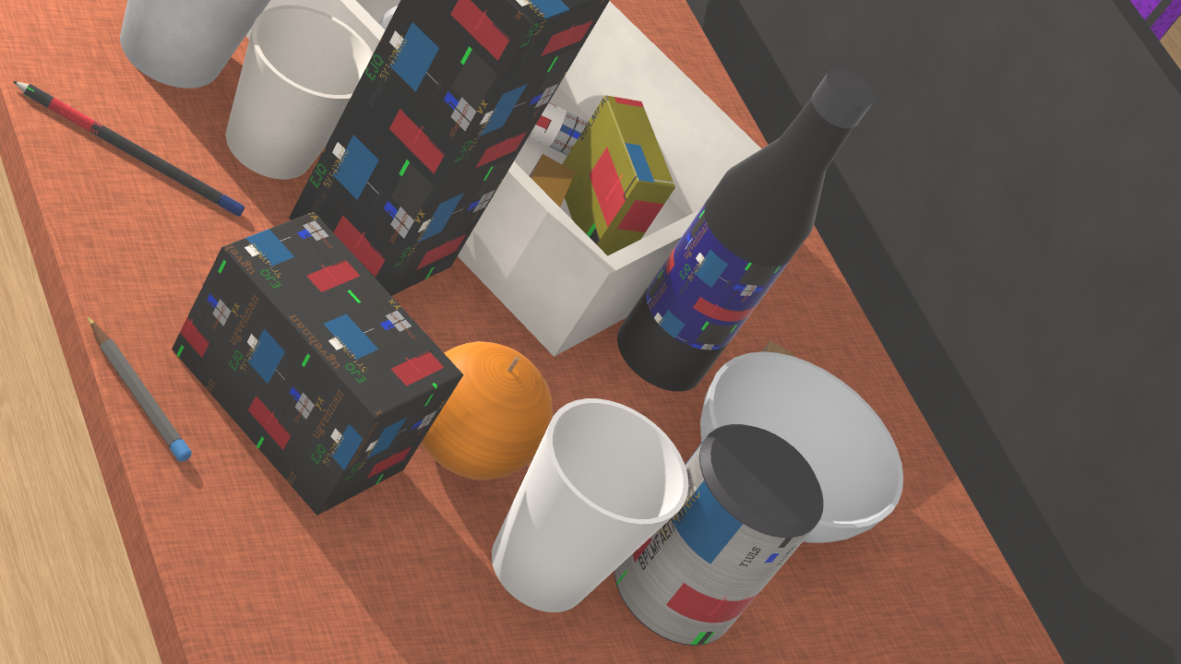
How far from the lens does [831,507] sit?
1327 millimetres

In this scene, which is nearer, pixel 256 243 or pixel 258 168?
pixel 256 243

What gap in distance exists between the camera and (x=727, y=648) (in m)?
1.22

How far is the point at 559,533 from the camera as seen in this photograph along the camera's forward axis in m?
1.13

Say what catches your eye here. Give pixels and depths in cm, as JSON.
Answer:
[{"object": "bottle", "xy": [739, 243], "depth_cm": 126.3}]

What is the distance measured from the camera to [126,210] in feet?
4.07

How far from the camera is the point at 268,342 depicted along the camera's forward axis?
113.3 centimetres

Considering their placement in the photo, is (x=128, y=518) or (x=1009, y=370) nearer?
(x=128, y=518)

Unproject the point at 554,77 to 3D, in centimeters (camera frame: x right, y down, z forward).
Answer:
(-2.0, -14.1, 121.8)

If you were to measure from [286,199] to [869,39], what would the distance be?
0.61m

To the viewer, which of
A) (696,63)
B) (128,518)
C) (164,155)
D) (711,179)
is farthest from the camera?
(696,63)

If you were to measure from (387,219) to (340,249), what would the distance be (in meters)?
0.08

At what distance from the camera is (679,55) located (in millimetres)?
1595

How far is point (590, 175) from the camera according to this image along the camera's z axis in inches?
54.79

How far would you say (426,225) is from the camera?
124.4cm

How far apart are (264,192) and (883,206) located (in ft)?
1.99

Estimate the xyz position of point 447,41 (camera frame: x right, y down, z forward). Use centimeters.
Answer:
(-7.6, -15.5, 117.4)

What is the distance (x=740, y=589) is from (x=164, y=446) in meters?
0.31
